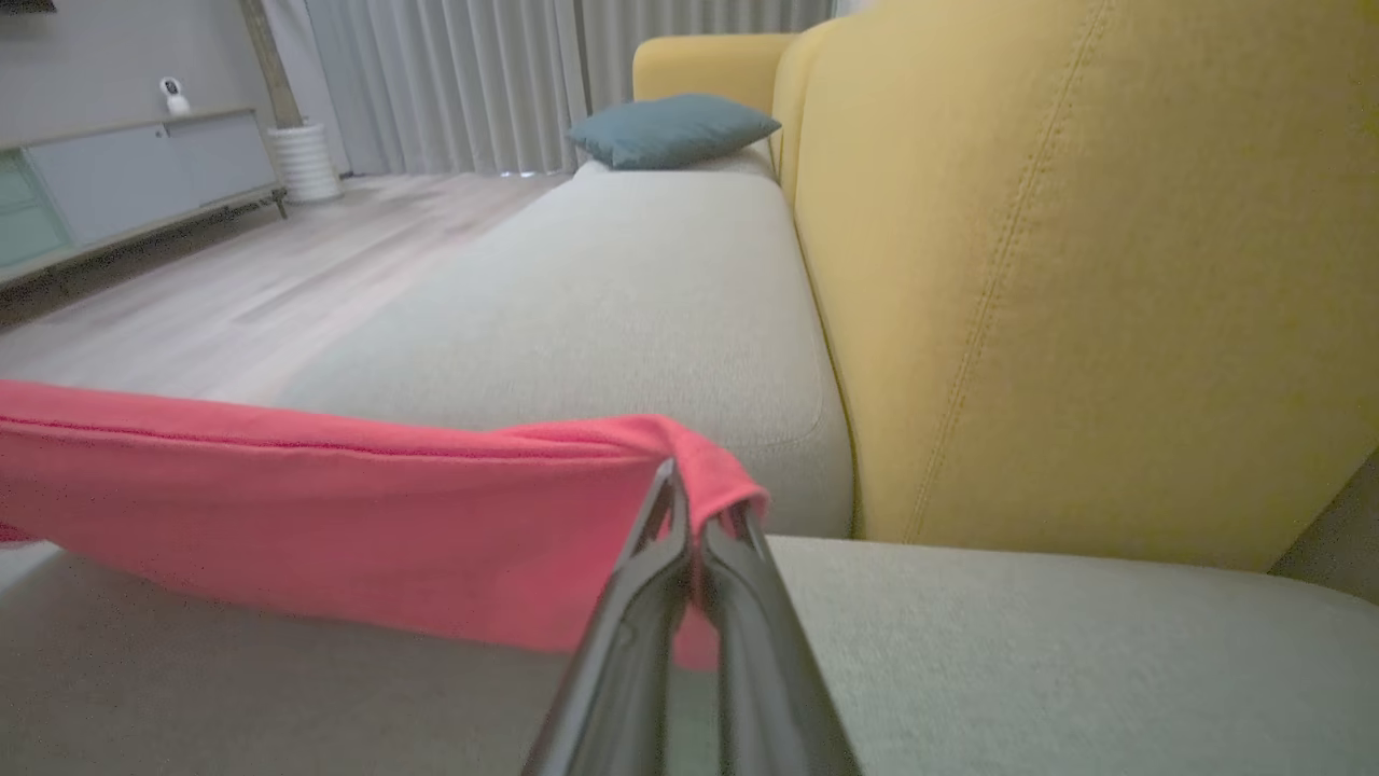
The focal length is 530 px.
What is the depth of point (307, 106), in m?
2.982
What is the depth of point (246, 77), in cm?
256.2
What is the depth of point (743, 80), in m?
2.208
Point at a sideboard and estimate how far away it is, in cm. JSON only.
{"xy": [130, 182], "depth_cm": 180.7}
